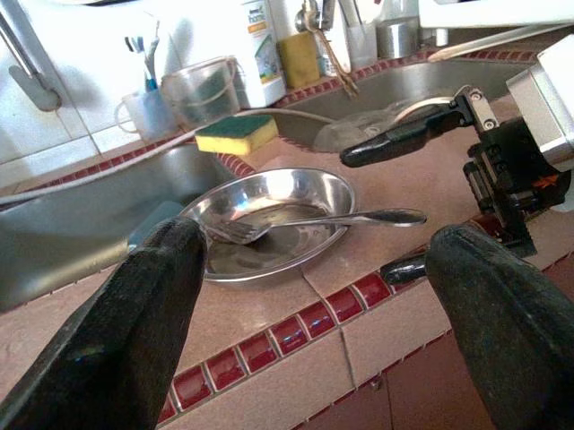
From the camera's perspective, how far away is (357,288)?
0.751 feet

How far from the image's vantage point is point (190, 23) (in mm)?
638

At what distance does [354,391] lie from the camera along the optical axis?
0.254 meters

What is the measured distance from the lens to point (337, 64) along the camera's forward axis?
0.713 meters

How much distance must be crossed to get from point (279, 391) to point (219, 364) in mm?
42

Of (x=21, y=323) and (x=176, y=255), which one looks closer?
(x=176, y=255)

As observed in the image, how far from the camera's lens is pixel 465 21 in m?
0.643

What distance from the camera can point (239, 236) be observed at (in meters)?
0.305

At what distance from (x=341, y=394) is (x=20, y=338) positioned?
0.236m

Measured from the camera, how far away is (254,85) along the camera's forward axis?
0.631 meters

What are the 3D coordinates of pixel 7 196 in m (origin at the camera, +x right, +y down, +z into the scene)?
(-0.428, -0.029, 0.542)

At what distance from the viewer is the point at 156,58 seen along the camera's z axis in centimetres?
63.6

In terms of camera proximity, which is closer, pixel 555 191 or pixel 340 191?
pixel 555 191

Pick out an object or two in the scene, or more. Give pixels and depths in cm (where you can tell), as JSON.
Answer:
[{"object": "bowl", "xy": [268, 215], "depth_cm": 32.7}, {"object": "fork", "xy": [333, 219]}]

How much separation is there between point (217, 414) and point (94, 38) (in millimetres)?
622

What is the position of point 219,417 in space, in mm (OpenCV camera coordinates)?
(-40, 117, 206)

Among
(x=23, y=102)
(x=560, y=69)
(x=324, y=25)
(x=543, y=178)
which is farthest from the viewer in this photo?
(x=324, y=25)

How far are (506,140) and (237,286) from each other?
18.1 cm
